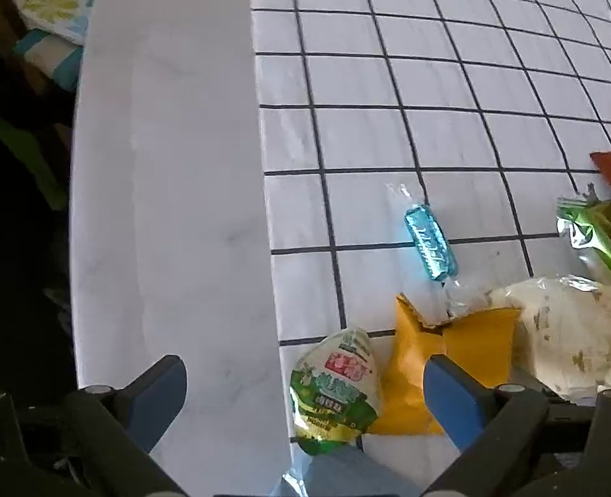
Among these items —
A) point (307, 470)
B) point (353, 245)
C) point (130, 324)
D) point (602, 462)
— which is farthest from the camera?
point (353, 245)

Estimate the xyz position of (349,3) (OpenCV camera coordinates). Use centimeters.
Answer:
(2.7, -15.1, 26.6)

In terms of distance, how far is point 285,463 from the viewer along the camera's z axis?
0.551ft

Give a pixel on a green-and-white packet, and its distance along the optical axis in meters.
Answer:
(337, 392), 0.163 meters

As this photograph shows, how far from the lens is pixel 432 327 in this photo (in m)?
0.173

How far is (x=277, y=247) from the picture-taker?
20.0cm

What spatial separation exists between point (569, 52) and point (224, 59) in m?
0.235

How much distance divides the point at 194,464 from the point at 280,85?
18.1 cm

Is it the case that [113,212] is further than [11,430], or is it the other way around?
[113,212]

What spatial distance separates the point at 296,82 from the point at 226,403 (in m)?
0.159

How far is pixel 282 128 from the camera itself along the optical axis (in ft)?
0.732

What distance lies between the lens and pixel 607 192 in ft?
0.768

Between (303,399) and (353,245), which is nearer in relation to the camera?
(303,399)

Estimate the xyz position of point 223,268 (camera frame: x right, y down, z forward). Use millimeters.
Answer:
(-34, 8, 195)

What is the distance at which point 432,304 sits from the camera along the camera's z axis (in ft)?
0.649

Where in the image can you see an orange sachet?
[417,367]

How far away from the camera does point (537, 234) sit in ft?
0.713

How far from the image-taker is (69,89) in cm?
54.6
